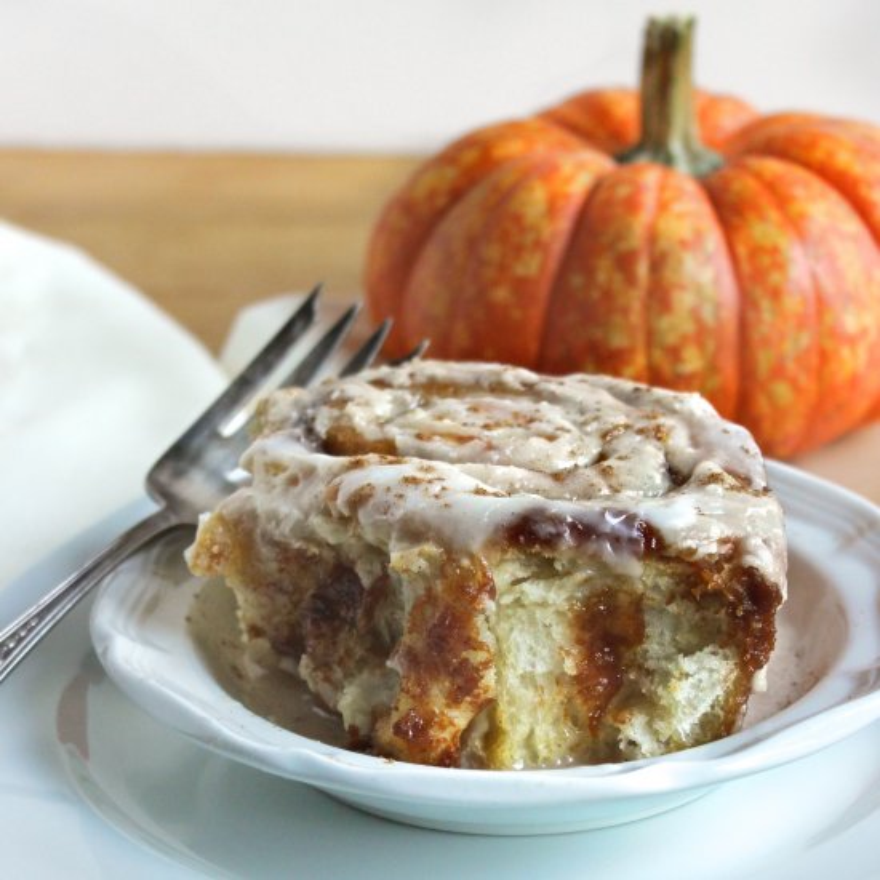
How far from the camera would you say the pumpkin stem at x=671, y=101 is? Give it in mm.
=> 529
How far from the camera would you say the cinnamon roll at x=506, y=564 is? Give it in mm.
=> 323
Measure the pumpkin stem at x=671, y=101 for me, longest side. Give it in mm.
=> 38
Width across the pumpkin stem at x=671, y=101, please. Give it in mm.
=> 13
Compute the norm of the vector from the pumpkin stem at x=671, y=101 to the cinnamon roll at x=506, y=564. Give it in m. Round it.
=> 0.23
